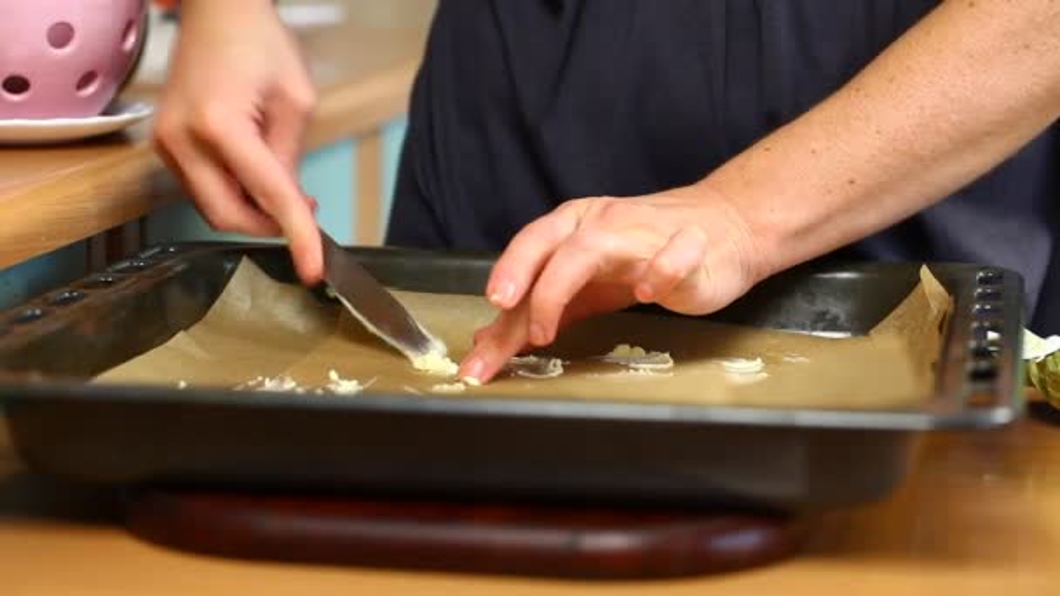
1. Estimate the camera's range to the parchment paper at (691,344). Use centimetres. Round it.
around 122 cm
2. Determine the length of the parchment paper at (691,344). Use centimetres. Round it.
around 38 cm
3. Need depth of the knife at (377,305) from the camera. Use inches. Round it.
around 48 in
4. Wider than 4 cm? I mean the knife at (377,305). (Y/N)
N
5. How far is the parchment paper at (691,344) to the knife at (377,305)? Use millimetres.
around 145 mm
